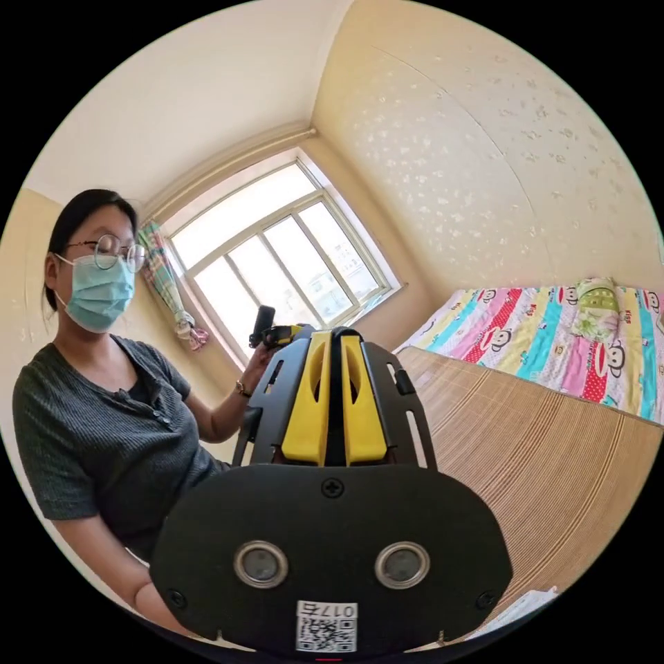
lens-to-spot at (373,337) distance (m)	1.87
